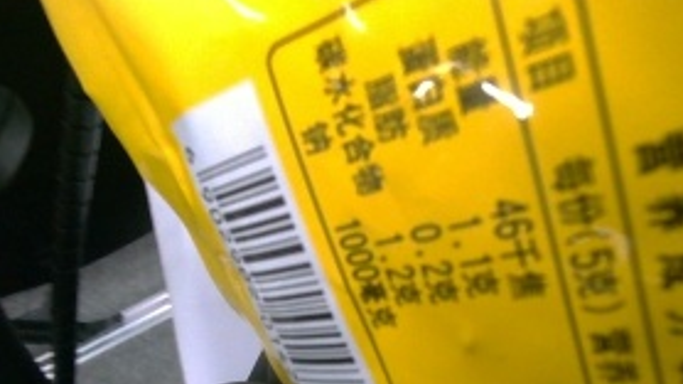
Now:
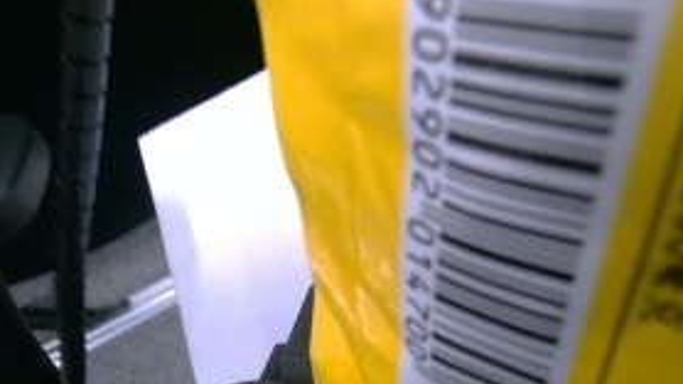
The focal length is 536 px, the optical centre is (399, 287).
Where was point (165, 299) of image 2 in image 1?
[160, 313]
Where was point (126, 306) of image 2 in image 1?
[119, 321]
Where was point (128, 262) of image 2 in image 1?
[123, 277]
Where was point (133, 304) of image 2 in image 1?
[127, 318]
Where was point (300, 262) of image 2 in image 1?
hidden
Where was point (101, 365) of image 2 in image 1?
[92, 380]
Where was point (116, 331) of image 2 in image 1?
[108, 345]
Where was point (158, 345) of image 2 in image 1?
[150, 360]
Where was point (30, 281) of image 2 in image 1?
[23, 295]
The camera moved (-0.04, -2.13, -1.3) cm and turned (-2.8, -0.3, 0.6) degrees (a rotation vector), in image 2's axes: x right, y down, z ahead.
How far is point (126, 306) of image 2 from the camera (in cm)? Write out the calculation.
In image 1: (119, 321)
Lens distortion: small
Without the rotation = (119, 321) rotated by (2.8, 0.3, -0.6) degrees = (123, 298)
Disparity in y = 298 - 306 = -8 px, too small to triangulate
Depth by eye ~ 126.1 cm
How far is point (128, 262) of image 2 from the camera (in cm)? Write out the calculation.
In image 1: (123, 277)
Lens distortion: small
Without the rotation = (123, 277) rotated by (2.8, 0.3, -0.6) degrees = (126, 254)
Disparity in y = 254 - 262 = -8 px, too small to triangulate
Depth by eye ~ 133.9 cm
